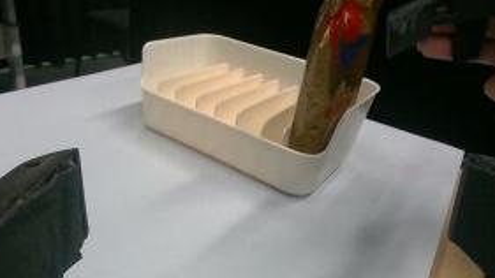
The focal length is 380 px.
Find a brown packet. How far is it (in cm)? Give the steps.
Location: (353, 2)
Edges: (308, 56), (364, 71)
Apparent span = sqrt((364 - 308)^2 + (71 - 56)^2) = 58 px
Actual span ≈ 4.7 cm
Depth = focal length * actual span / apparent span = 380 * 4.7 / 58 = 30.8 cm
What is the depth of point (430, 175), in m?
0.436
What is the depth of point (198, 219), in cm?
31.4
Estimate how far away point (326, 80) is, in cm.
30.6
